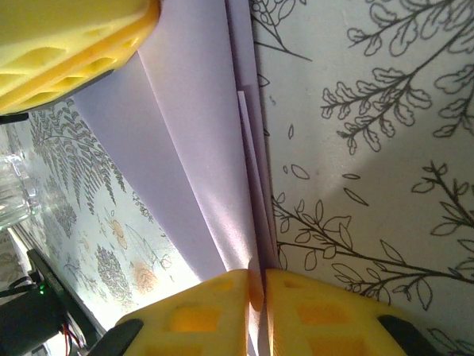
<question>Should the arm shift up or down, in the image from its camera, to be aimed at the paper at (194, 157)?</question>
<answer>Up.</answer>
<question>The paper at (194, 157) sideways from the fingers: how far?</question>
<answer>2.0 centimeters to the left.</answer>
<question>How far off is the paper at (194, 157) from whoever took this picture?</question>
<answer>9.4 centimeters.</answer>
